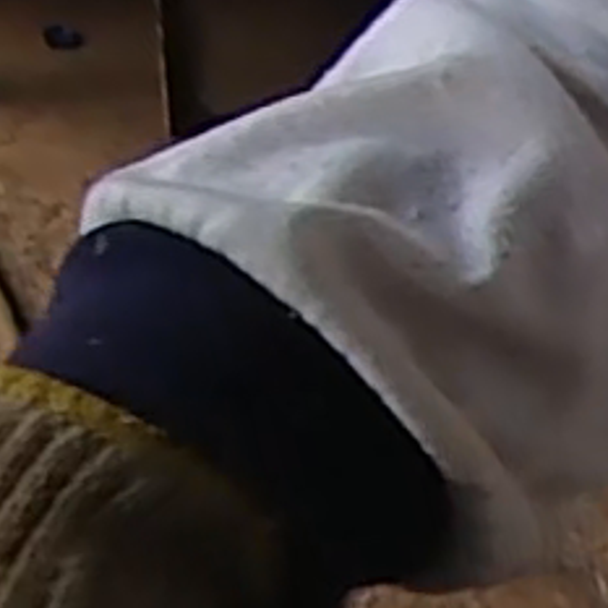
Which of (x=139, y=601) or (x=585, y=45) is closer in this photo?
(x=139, y=601)

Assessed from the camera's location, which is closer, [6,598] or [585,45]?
[6,598]

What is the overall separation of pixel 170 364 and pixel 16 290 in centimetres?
109.5

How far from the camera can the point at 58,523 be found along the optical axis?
196 mm

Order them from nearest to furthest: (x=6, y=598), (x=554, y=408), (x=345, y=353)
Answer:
(x=6, y=598) → (x=345, y=353) → (x=554, y=408)

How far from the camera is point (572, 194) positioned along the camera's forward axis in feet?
0.727

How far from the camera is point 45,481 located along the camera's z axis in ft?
0.654

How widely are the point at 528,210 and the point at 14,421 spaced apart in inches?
3.16

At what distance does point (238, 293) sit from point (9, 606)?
54 millimetres

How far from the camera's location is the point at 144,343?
0.702ft

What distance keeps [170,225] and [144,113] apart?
1.183 metres

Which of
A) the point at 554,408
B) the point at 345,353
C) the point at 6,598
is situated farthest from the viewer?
the point at 554,408

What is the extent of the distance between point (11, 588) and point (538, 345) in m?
0.086

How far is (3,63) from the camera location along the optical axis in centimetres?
142.3

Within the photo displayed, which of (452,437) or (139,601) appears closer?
(139,601)

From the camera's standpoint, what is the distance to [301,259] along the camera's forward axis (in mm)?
208

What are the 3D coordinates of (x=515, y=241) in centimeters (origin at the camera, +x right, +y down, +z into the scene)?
(3.2, -0.9, 21.9)

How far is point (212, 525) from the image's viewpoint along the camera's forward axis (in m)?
0.206

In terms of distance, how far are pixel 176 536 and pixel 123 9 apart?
3.999 feet

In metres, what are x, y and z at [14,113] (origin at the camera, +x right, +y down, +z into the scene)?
(-0.273, -0.180, 1.409)

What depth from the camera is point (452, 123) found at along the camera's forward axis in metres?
0.228

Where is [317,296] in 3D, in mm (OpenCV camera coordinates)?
(2, -1, 209)

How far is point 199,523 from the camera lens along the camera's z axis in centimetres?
20.5
